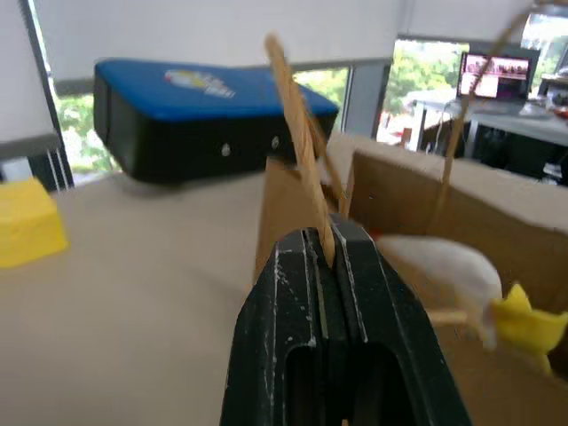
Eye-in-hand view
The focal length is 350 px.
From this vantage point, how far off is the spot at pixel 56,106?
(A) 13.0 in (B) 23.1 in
B
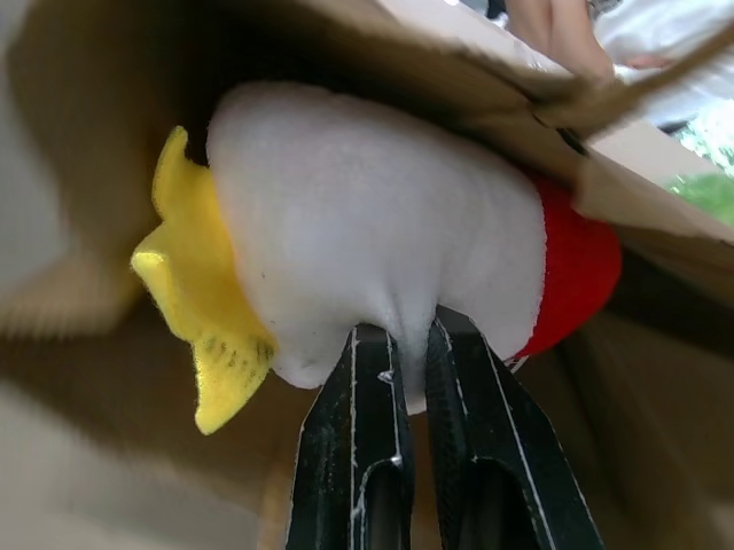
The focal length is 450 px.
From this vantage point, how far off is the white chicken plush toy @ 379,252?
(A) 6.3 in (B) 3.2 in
B
